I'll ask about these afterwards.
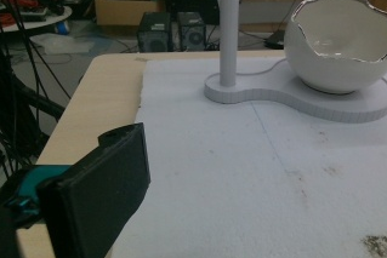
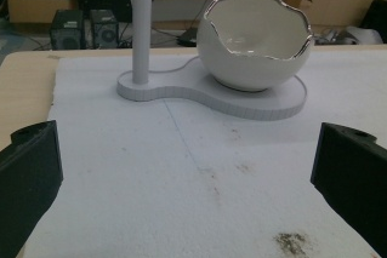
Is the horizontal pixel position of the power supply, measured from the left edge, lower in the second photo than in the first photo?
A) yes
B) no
A
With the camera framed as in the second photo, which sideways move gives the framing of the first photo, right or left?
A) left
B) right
A
